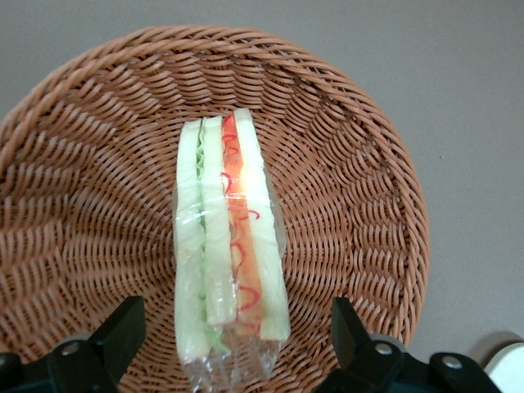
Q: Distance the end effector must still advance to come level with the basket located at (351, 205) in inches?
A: about 3.5 in
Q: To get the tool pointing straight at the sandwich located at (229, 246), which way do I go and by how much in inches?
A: left 0.2 in, then up 1.3 in
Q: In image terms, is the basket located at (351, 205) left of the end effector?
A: nope
